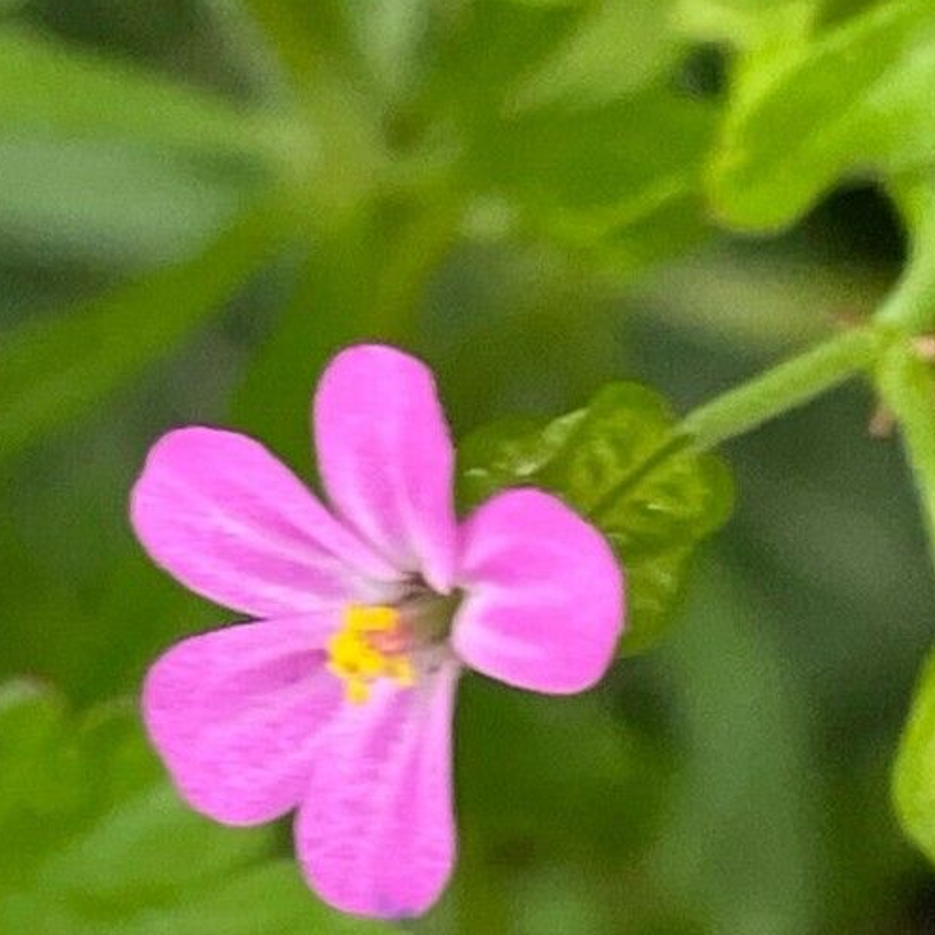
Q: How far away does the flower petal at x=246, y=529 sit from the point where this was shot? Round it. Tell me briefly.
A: Looks like 3 inches.
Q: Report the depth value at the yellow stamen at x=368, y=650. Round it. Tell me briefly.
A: Approximately 3 inches.
